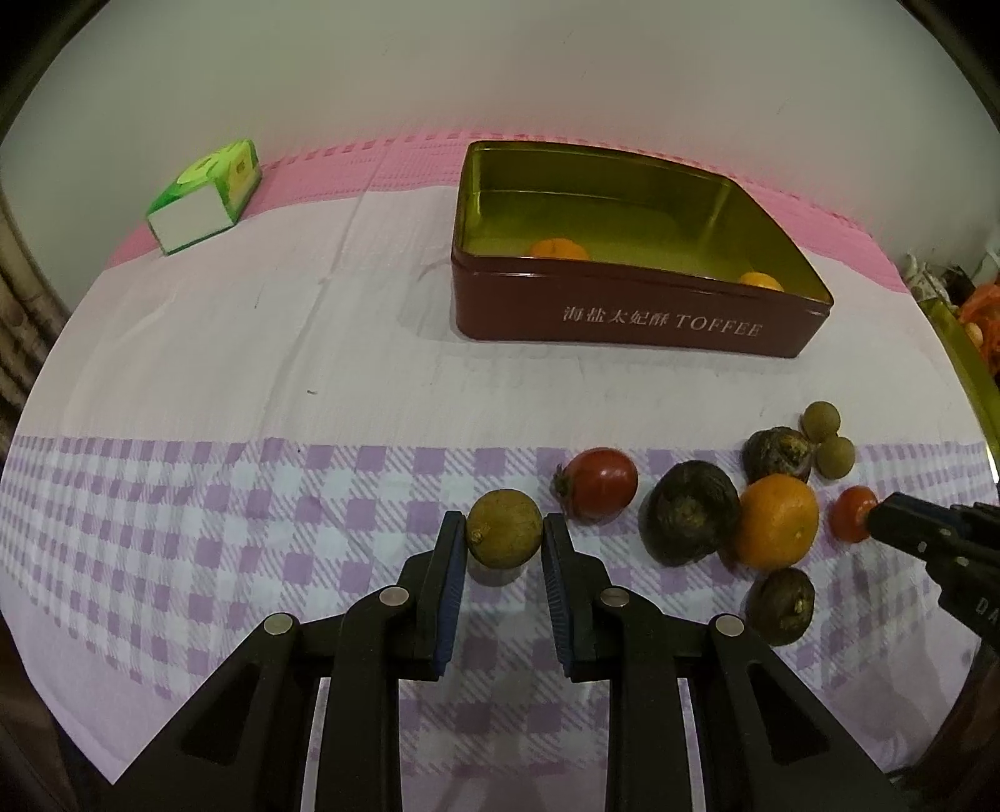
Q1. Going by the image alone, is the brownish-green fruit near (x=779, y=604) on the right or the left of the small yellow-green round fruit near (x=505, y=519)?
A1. right

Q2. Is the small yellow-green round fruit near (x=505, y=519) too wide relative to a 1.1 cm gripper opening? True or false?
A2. true

